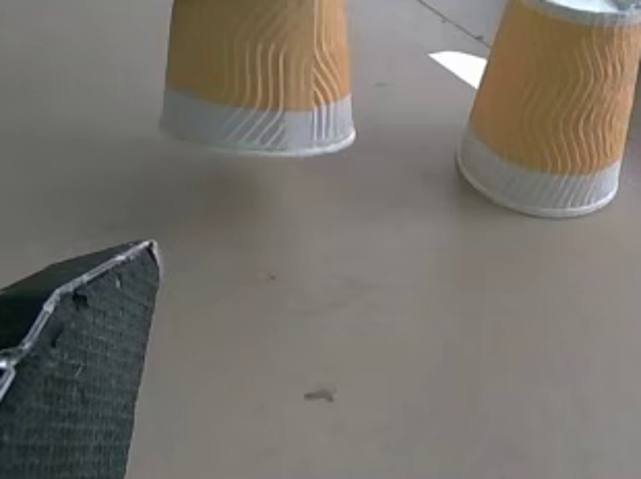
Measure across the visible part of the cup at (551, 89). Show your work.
True span ≈ 5.9 cm
Endpoints: (482, 77), (631, 104)
Apparent span = √((631 - 482)² + (104 - 77)²) = 151 px
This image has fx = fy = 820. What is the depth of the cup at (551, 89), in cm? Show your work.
Depth = focal length × true span / apparent span = 820 × 5.9 / 151 = 32.0 cm
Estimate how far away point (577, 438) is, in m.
0.235
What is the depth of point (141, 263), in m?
0.096
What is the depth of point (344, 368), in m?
0.249
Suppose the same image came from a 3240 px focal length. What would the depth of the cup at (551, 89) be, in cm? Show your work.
Depth = focal length × true span / apparent span = 3240 × 5.9 / 151 = 126.6 cm
